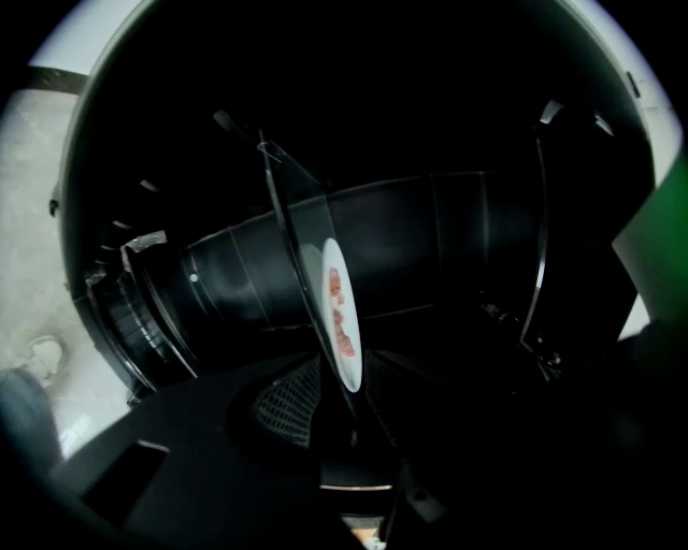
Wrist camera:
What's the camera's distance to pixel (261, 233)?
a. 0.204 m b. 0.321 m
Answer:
b.
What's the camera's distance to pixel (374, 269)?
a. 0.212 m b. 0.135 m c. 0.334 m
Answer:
c.
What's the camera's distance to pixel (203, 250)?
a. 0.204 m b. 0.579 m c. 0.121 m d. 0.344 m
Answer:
d.
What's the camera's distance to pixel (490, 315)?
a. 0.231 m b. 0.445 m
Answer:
a.
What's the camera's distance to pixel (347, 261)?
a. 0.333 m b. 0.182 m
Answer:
a.
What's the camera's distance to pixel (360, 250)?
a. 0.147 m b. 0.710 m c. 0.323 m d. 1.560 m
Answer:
c.
